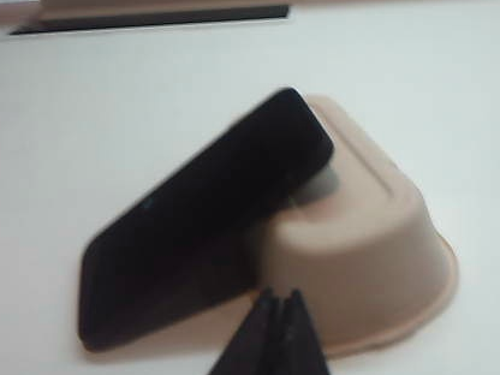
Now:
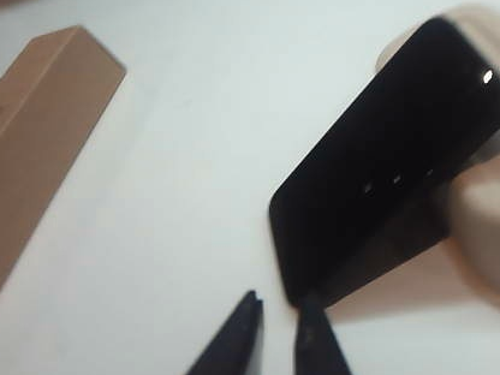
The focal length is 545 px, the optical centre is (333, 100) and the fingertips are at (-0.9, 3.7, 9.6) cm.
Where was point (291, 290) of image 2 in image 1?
[85, 328]
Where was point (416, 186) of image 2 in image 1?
[238, 217]
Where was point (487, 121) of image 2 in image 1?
[309, 160]
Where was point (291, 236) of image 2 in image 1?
[102, 274]
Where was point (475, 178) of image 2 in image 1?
[289, 218]
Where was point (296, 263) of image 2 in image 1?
[99, 299]
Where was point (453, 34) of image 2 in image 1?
[295, 97]
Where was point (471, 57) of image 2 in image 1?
[305, 112]
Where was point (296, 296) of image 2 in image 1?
[89, 333]
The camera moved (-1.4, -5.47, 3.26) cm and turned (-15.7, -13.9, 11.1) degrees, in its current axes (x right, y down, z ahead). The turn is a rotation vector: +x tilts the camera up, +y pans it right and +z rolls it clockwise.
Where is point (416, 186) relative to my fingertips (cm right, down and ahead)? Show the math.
Match in image 1: (238, 217)
Lens distortion: small
Corrected for the turn = (238, 217) rotated by (15.7, 13.9, -11.1) degrees = (381, 69)
Shift in y = 69 − 186 = -117 px
Pixels from centre = 69 − 100 = -31 px
Depth = (focal length × move down − pixels from centre × move ahead) / shift = (545 × (-5.47) − (-31) × 3.26) / (-117) = (-2981.15 − (-101.06)) / (-117) = -2880.09 / (-117) = 24.6 cm
Right of the camera = (x − centre x) × depth / focal length = (416 − 333) × 24.6 / 545 = 3.7 cm
Down from the camera = (y − centre y) × depth / focal length = (186 − 100) × 24.6 / 545 = 3.9 cm
From the fingertips = (right, down, depth) − fingertips = (3.7, 3.9, 24.6) − (-0.9, 3.7, 9.6) = (4.6, 0.2, 15.0) cm
Between the fingers? no
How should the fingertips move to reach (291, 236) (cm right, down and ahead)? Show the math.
Match in image 1: (102, 274)
Lens distortion: small
Corrected for the turn = (102, 274) rotated by (15.7, 13.9, -11.1) degrees = (273, 138)
Shift in y = 138 − 236 = -98 px
Pixels from centre = 138 − 100 = 38 px
Depth = (focal length × move down − pixels from centre × move ahead) / shift = (545 × (-5.47) − 38 × 3.26) / (-98) = (-2981.15 − 123.88) / (-98) = -3105.03 / (-98) = 31.7 cm
Right of the camera = (x − centre x) × depth / focal length = (291 − 333) × 31.7 / 545 = -2.4 cm
Down from the camera = (y − centre y) × depth / focal length = (236 − 100) × 31.7 / 545 = 7.9 cm
From the fingertips = (right, down, depth) − fingertips = (-2.4, 7.9, 31.7) − (-0.9, 3.7, 9.6) = (-1.5, 4.2, 22.1) cm
Between the fingers? no
